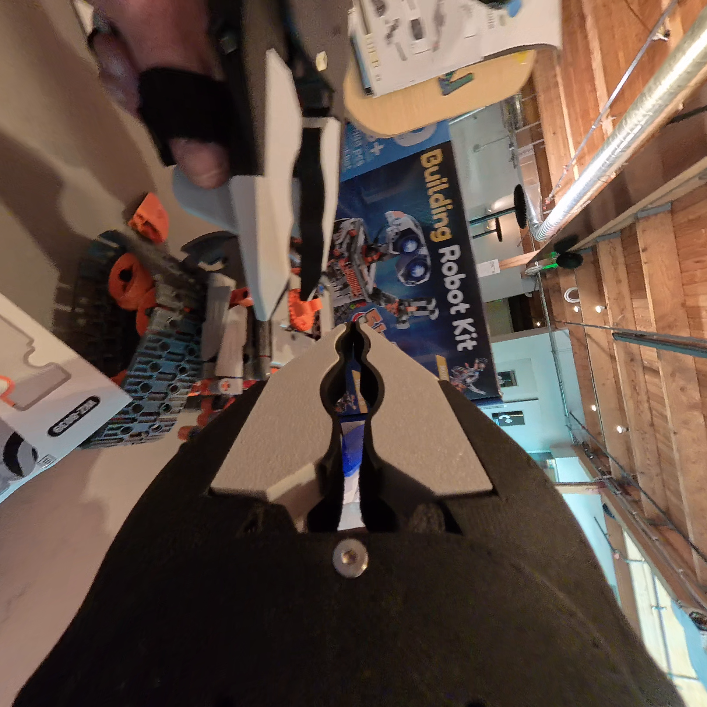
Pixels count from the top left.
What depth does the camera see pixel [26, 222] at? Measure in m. 0.17 m
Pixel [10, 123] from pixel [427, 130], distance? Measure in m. 0.31 m
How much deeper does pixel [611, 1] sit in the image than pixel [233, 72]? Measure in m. 3.08 m
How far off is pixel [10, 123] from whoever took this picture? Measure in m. 0.17 m
